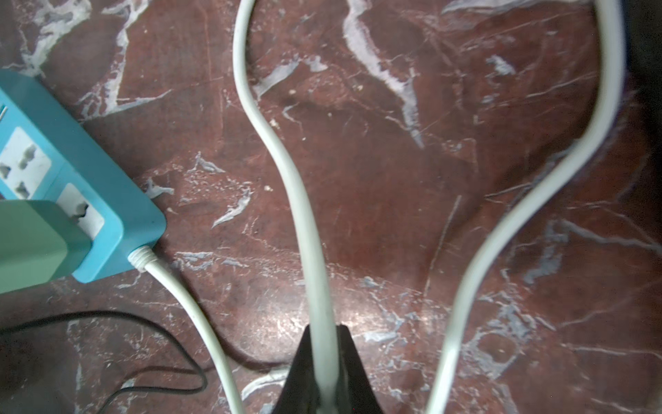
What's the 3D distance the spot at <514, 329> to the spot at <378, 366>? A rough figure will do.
approximately 81mm

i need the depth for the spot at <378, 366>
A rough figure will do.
approximately 149mm

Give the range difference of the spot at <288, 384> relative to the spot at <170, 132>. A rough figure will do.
approximately -112mm

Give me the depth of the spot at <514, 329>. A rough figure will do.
approximately 129mm

